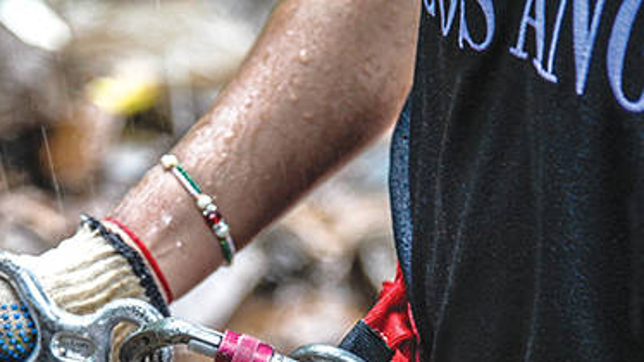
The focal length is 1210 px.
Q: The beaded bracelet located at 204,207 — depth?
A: 54.9 cm
